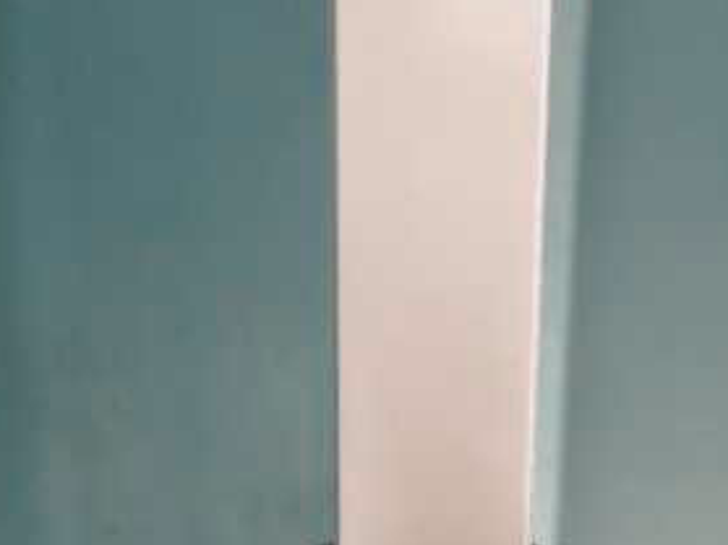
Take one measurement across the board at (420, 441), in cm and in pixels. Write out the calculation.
True size: about 1.5 cm
Opposite edges: (337, 441), (533, 441)
Apparent size = 533 - 337 = 196 px
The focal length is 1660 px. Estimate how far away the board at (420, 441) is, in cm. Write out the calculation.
Distance = focal length * true size / apparent size = 1660 * 1.5 / 196 = 12.7 cm
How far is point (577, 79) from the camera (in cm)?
46.3
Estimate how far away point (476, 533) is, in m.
0.126
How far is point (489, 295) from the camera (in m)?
0.121
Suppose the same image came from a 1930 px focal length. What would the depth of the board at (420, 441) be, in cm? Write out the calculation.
Distance = focal length * true size / apparent size = 1930 * 1.5 / 196 = 14.8 cm
